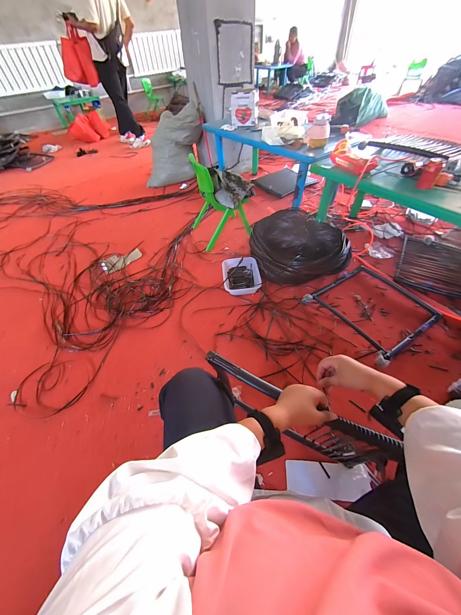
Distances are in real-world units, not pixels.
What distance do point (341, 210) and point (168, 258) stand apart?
1.350 m

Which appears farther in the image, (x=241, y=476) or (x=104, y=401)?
(x=104, y=401)

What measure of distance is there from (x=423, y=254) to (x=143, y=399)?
1849mm

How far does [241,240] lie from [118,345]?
42.97 inches

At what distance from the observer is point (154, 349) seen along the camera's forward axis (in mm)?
1175

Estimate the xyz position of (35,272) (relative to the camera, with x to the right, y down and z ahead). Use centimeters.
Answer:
(-127.3, -22.9, 155.6)

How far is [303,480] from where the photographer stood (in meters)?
0.793

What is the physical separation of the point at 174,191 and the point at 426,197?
75.87 inches

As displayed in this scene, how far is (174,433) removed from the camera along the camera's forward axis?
523mm

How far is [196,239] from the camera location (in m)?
1.734

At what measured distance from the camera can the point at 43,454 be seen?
90.4cm

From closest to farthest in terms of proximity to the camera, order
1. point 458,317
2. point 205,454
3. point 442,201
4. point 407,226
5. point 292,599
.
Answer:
point 292,599 < point 205,454 < point 442,201 < point 458,317 < point 407,226

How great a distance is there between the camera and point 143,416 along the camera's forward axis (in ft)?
3.185

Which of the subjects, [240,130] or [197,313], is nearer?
[197,313]

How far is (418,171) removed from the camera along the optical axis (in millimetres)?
1107

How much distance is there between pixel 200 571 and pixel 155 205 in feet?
7.406

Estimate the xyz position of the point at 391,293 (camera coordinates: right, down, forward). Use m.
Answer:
(0.885, -0.075, 1.308)

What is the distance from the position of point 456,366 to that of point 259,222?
123.9cm

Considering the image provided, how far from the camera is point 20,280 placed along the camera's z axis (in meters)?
1.522

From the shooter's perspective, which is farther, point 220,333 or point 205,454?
point 220,333

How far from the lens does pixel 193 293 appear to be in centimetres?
137.5

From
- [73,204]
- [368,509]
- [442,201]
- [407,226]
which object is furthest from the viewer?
[73,204]

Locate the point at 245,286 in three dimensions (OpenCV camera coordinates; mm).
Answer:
(86, -124, 1388)
